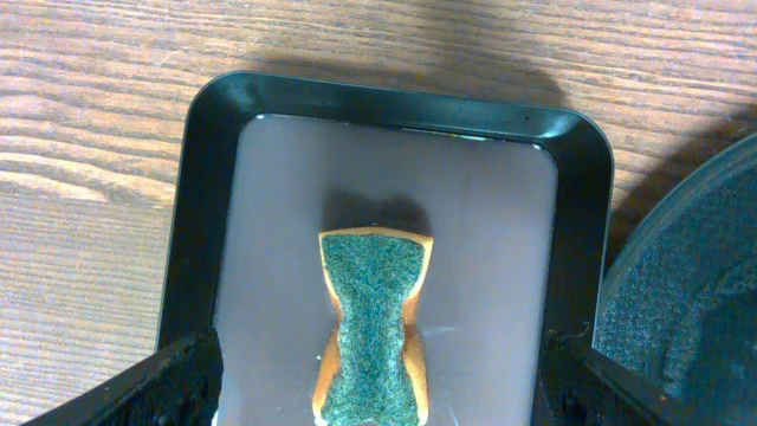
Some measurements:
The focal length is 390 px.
| Vertical direction from the tool axis to the sponge in wrist view | down |
| L/R offset from the fingertips to the sponge | left 0.004 m |
